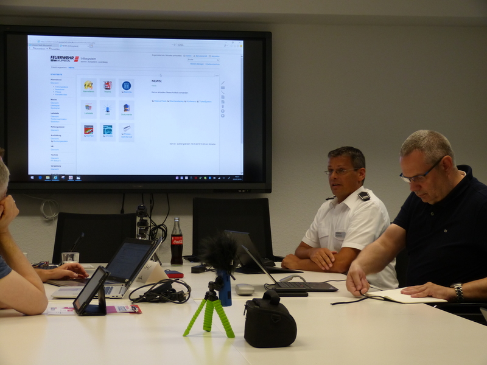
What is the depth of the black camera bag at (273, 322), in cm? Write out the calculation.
Edges: (269, 290), (269, 348)
Physical size across the line of sight ≈ 15.1 cm
Apparent size = 348 − 290 = 58 px
Focal length ≈ 1090 px
Distance from the camera = focal length × physical size / apparent size = 1090 × 15.1 / 58 = 283.8 cm
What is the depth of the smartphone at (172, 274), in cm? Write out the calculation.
Edges: (164, 272), (183, 274)
Physical size across the line of sight ≈ 8.5 cm
Apparent size = √((183 − 164)² + (274 − 272)²) = 19 px
Distance from the camera = focal length × physical size / apparent size = 1090 × 8.5 / 19 = 487.6 cm
